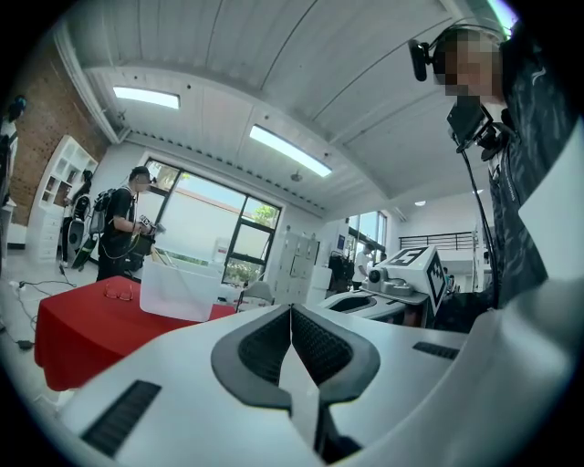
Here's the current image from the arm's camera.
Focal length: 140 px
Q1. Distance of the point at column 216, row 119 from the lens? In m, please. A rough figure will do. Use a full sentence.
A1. The distance between the lens and the point at column 216, row 119 is 1.7 m.

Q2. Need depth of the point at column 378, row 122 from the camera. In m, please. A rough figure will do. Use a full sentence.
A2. Seen from the camera, the point at column 378, row 122 lies at a depth of 1.3 m.

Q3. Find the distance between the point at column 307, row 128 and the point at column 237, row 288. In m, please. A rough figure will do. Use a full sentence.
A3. The actual distance between the point at column 307, row 128 and the point at column 237, row 288 is close to 3.0 m.

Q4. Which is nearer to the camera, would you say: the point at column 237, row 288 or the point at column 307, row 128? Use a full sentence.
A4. Of the point at column 307, row 128 and the point at column 237, row 288, the one nearer the lens is the point at column 307, row 128.

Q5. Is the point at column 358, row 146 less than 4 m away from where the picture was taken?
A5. yes

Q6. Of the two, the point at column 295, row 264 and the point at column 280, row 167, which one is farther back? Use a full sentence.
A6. Of the point at column 295, row 264 and the point at column 280, row 167, the one sitting further away is the point at column 295, row 264.

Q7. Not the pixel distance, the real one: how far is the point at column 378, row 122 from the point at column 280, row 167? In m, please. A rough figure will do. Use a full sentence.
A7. The distance of the point at column 378, row 122 from the point at column 280, row 167 is about 1.9 m.

